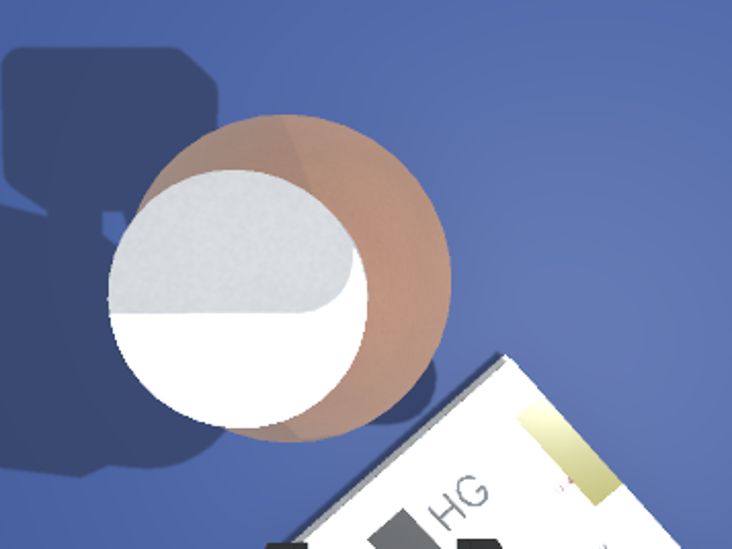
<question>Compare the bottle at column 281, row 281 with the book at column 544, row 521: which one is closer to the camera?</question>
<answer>bottle</answer>
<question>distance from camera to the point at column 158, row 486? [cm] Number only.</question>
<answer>22.4</answer>
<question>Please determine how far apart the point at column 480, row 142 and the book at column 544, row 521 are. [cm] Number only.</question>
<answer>13.1</answer>
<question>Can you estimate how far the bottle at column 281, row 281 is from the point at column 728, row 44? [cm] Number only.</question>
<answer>20.7</answer>
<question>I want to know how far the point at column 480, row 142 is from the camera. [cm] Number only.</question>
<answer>22.0</answer>
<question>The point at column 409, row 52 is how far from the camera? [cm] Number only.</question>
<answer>21.9</answer>
